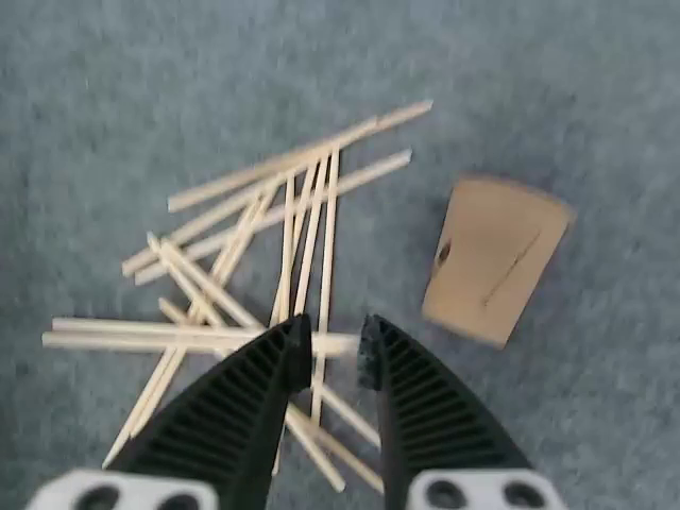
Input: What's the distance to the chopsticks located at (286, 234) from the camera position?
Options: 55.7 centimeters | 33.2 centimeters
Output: 33.2 centimeters
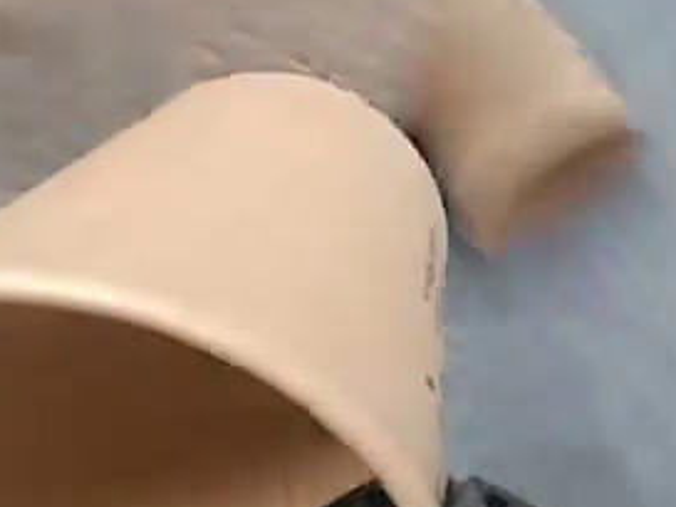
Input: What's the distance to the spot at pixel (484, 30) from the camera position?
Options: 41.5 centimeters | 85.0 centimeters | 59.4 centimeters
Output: 41.5 centimeters
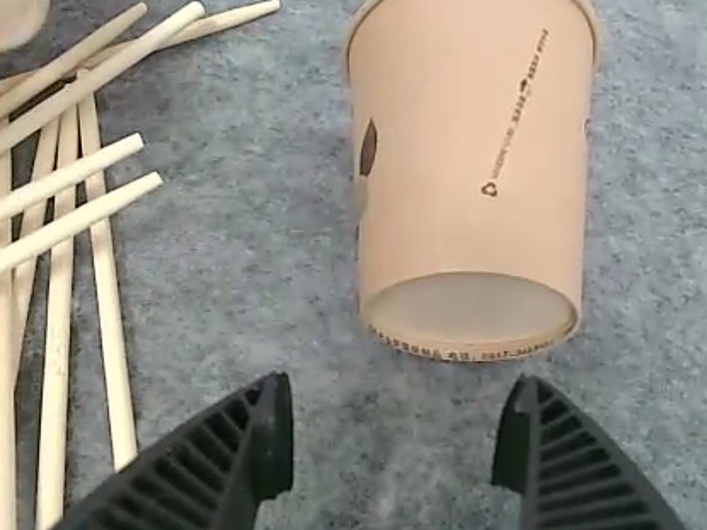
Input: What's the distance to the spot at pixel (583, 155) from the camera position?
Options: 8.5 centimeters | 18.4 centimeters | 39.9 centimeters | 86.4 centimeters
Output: 18.4 centimeters
